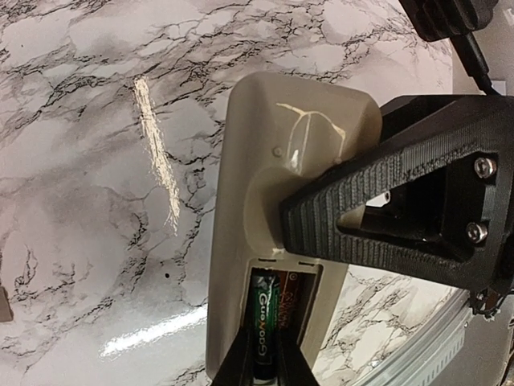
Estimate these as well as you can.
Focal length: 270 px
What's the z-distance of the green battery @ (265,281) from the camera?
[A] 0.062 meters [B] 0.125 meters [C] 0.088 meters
[C] 0.088 meters
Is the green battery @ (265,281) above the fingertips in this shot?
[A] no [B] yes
[B] yes
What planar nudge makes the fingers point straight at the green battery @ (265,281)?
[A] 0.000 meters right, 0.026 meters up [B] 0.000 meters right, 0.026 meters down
[A] 0.000 meters right, 0.026 meters up
